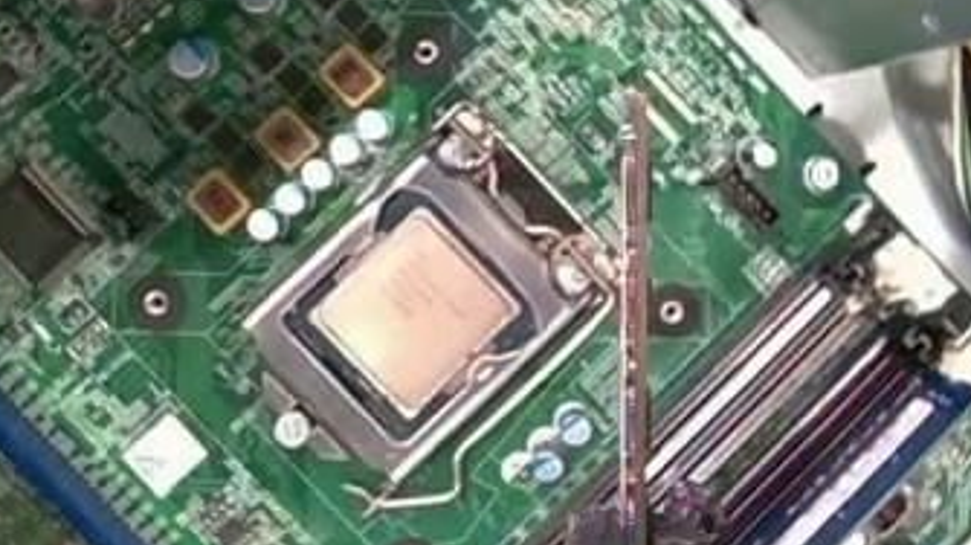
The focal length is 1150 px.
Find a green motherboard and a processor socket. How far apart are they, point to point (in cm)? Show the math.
Green motherboard: at (239, 108), depth ≈ 23.9 cm
Processor socket: at (433, 297), depth ≈ 23.3 cm
Gap in the image plane ≈ 5.6 cm
Depth gap = 23.9 − 23.3 = 0.6 cm
Straight-line distance = √(gap in the image plane² + depth gap²) = √(5.6² + 0.6²) = 5.6 cm
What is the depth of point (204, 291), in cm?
23.6
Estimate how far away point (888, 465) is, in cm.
21.8
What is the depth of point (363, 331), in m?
0.232
